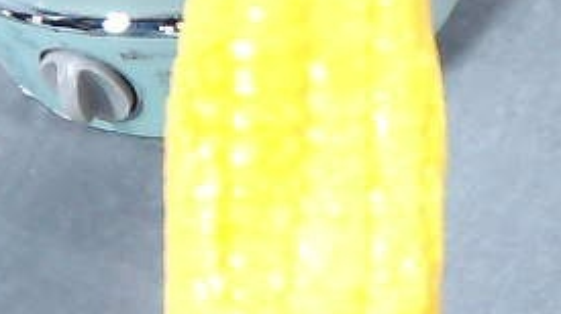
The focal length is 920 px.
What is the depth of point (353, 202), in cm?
10.9
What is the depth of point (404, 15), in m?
0.115
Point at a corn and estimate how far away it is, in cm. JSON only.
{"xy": [307, 105], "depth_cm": 10.9}
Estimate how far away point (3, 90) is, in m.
0.482
